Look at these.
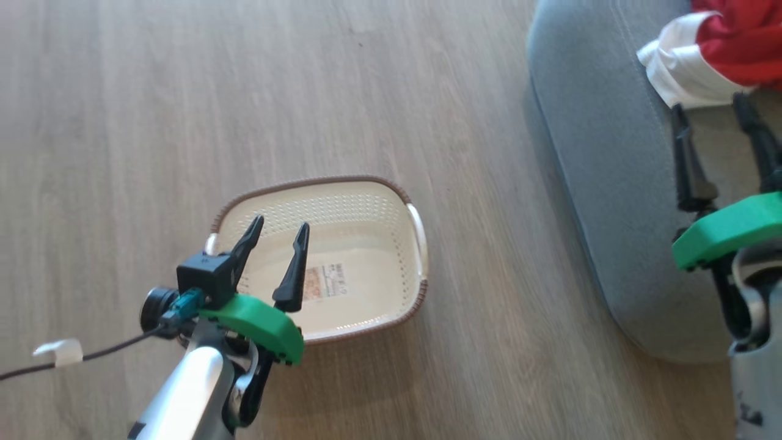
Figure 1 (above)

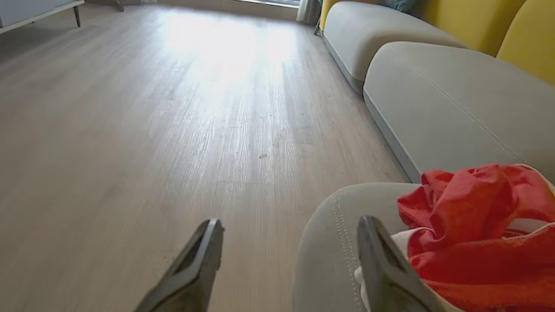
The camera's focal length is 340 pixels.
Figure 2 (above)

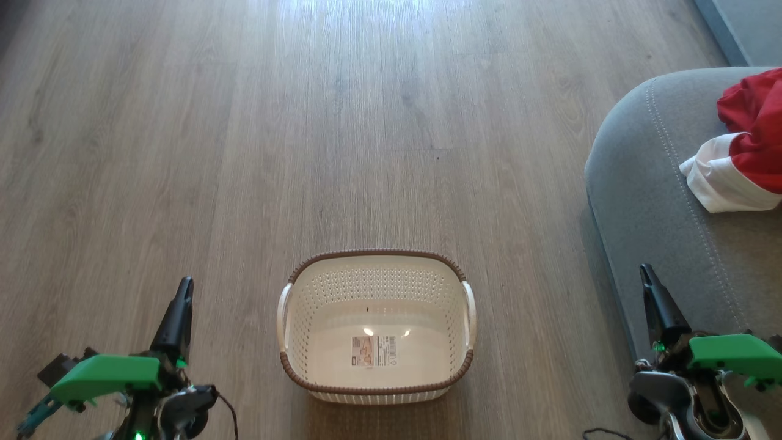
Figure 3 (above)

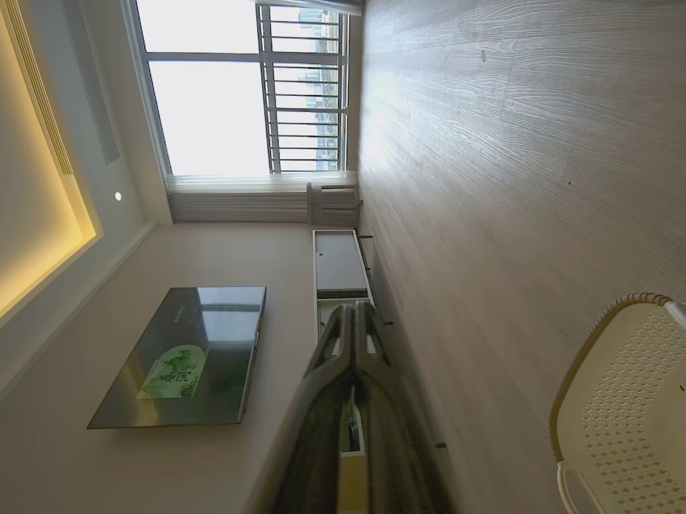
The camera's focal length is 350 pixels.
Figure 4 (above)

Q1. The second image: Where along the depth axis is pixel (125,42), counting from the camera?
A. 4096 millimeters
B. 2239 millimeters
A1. B.

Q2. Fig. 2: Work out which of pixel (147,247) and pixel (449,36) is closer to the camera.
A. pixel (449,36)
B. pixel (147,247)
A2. B.

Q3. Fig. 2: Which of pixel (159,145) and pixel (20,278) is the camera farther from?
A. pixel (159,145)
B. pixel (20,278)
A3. A.

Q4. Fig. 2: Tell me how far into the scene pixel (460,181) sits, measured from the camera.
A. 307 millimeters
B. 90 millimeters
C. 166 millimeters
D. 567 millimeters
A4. A.

